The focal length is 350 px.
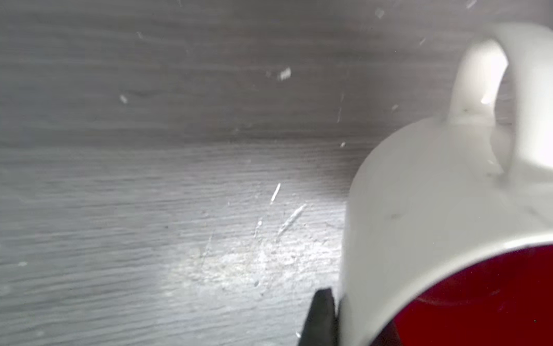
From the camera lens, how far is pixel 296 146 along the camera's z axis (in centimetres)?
18.3

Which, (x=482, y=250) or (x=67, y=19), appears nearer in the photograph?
(x=482, y=250)

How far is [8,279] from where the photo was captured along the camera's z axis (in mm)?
180

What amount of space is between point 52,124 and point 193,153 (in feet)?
0.185

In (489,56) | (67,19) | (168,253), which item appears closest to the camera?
(489,56)

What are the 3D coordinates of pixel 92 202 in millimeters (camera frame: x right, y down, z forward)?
(-78, 10, 176)

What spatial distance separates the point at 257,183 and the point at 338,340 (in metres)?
0.113

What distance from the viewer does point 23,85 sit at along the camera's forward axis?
0.162 metres

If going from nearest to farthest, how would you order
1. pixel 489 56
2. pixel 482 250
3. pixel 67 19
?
1. pixel 482 250
2. pixel 489 56
3. pixel 67 19

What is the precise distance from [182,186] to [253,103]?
0.164 feet

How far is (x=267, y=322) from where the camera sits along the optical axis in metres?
0.203

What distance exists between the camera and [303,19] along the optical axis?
168 mm

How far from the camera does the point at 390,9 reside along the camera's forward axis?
0.172 metres

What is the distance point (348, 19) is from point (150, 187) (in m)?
0.123

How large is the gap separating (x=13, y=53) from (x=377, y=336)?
0.170 meters

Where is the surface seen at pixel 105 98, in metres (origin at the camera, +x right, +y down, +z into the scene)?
(-0.073, -0.032, 0.167)

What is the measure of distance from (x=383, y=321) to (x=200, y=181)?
12.8 cm

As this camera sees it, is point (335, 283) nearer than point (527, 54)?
No

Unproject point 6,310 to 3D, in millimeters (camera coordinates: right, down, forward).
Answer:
(-109, 51, 182)

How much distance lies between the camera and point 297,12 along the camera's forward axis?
0.167m

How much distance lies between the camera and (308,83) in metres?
0.176

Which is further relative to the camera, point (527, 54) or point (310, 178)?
point (310, 178)

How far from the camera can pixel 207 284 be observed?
0.193m
